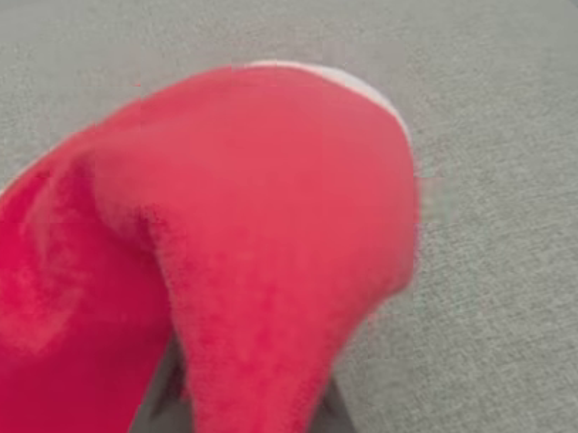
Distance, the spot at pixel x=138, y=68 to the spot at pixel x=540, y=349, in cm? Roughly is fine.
about 17 cm
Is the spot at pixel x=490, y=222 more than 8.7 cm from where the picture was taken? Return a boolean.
true
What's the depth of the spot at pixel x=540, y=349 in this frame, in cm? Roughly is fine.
about 18 cm
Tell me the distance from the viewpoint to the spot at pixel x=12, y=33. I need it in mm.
about 298 mm
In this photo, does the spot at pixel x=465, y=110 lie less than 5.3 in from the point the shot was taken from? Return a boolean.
false
